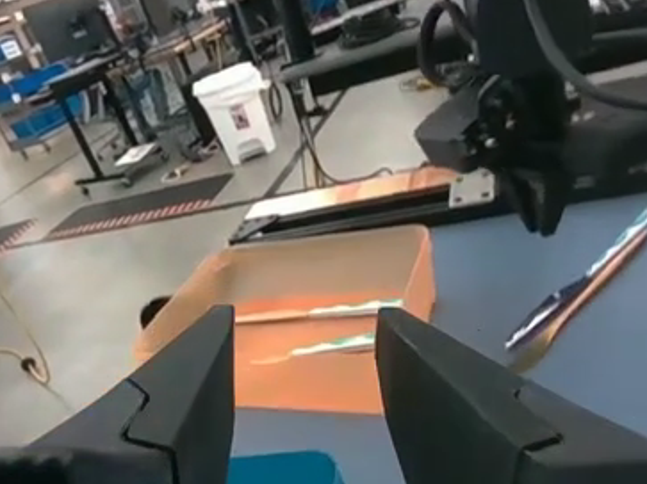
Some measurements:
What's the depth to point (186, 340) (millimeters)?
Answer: Approximately 87 mm
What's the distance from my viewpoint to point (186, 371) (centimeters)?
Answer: Approximately 7.6 cm
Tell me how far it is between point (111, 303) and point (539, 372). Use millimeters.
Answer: Approximately 2799 mm
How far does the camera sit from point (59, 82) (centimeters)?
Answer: Approximately 438.6 cm
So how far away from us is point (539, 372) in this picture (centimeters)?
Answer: Approximately 45.2 cm
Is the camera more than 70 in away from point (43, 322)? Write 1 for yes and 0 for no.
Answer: 1
